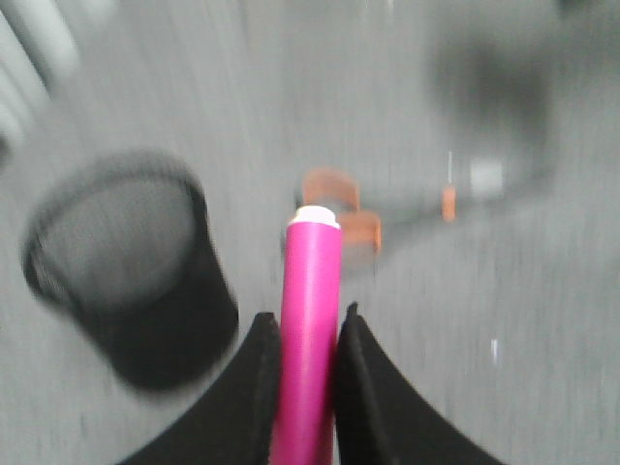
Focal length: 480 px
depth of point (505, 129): 40.5 cm
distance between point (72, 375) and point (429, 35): 45.4 cm
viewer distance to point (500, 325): 29.0 cm
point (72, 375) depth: 29.2 cm
